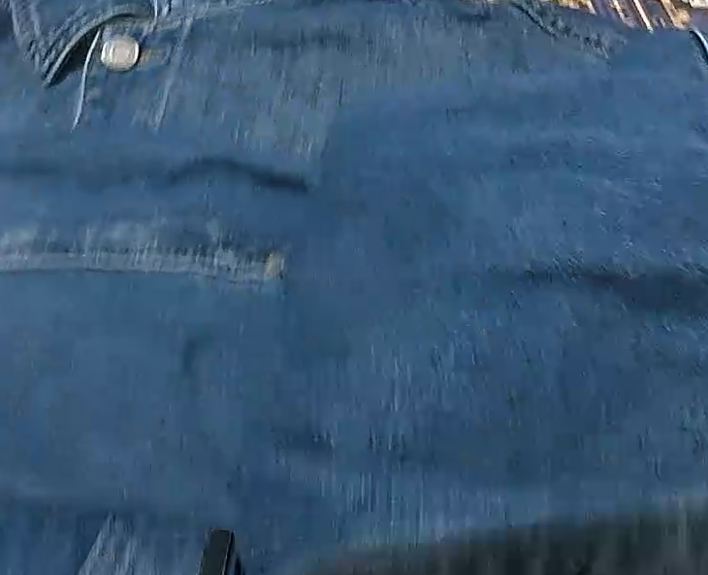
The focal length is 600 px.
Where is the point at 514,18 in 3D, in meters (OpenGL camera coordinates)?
(0.065, 0.107, -0.214)

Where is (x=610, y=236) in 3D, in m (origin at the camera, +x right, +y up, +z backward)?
(0.060, 0.014, -0.131)

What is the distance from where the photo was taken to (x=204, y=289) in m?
0.18

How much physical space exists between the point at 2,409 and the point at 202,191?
9.9 centimetres

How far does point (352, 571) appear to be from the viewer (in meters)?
0.08

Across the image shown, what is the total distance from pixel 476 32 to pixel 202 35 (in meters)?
0.11

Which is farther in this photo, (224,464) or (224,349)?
(224,349)

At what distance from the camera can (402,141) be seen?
169 mm

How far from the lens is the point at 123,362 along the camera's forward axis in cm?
16.8

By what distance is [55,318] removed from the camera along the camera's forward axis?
0.18 metres

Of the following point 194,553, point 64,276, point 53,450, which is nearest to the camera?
point 194,553

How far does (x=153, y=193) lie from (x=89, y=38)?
104 mm

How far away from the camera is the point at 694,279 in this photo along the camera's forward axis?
120mm

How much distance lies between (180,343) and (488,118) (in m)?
0.11

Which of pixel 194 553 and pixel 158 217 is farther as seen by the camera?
pixel 158 217

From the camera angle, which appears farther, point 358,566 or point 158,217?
point 158,217

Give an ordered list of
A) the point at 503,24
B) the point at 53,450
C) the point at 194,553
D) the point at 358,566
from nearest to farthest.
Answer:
1. the point at 358,566
2. the point at 194,553
3. the point at 53,450
4. the point at 503,24

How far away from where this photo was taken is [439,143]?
0.546 feet

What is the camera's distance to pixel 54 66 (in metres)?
0.24

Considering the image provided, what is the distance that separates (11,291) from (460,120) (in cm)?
16.2

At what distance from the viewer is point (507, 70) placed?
198 millimetres

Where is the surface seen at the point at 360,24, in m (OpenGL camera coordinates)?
(0.005, 0.107, -0.226)

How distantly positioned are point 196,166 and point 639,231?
14.4cm
